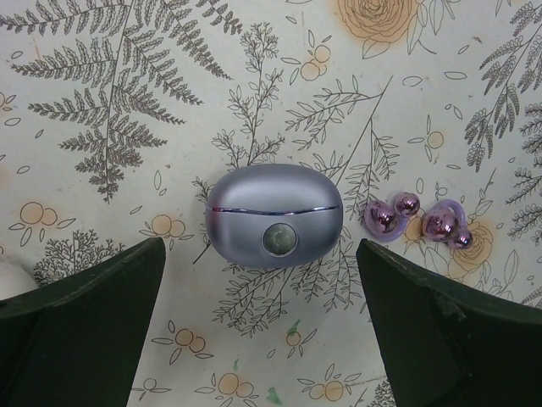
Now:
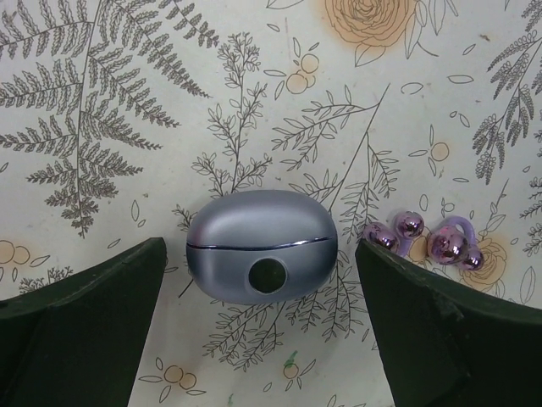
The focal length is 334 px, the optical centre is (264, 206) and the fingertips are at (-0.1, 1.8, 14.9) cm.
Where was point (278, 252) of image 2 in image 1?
[290, 217]
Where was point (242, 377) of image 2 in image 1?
[248, 343]
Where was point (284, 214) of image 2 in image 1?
[297, 184]
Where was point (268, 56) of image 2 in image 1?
[285, 45]
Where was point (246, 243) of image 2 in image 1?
[262, 208]
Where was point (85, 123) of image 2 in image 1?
[116, 96]
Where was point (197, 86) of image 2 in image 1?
[220, 68]
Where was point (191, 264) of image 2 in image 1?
[210, 227]
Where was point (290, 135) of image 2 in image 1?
[302, 117]
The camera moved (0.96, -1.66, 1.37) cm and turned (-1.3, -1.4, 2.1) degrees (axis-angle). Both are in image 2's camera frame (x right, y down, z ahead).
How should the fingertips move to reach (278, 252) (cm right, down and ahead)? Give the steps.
Same point in image 1: (290, 217)
Lens distortion: small
With the camera's turn undone = (290, 217) rotated by (1.3, 1.4, -2.1) degrees = (298, 208)
Disparity in y = 208 − 252 = -44 px
Pixels from centre = 208 − 206 = 2 px
Depth = (focal length × move down − pixels from centre × move ahead) ÷ disparity = (334 × (-1.66) − 2 × 1.37) ÷ (-44) = (-554.44 − 2.74) ÷ (-44) = -557.18 ÷ (-44) = 12.7 cm
Right of the camera = (x − centre x) × depth ÷ focal length = (278 − 264) × 12.7 ÷ 334 = 0.5 cm
Down from the camera = (y − centre y) × depth ÷ focal length = (252 − 206) × 12.7 ÷ 334 = 1.7 cm
Offset = (right, down, depth) − fingertips = (0.5, 1.7, 12.7) − (-0.1, 1.8, 14.9) = (0.6, -0.1, -2.2) cm
Between the fingers? maybe
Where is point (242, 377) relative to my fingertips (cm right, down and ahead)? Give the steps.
Same point in image 1: (248, 343)
Lens distortion: small
With the camera's turn undone = (248, 343) rotated by (1.3, 1.4, -2.1) degrees = (261, 334)
Disparity in y = 334 − 377 = -43 px
Pixels from centre = 334 − 206 = 128 px
Depth = (focal length × move down − pixels from centre × move ahead) ÷ disparity = (334 × (-1.66) − 128 × 1.37) ÷ (-43) = (-554.44 − 175.36) ÷ (-43) = -729.8 ÷ (-43) = 17.0 cm
Right of the camera = (x − centre x) × depth ÷ focal length = (242 − 264) × 17.0 ÷ 334 = -1.1 cm
Down from the camera = (y − centre y) × depth ÷ focal length = (377 − 206) × 17.0 ÷ 334 = 8.7 cm
Offset = (right, down, depth) − fingertips = (-1.1, 8.7, 17.0) − (-0.1, 1.8, 14.9) = (-1.0, 6.9, 2.1) cm
Between the fingers? no
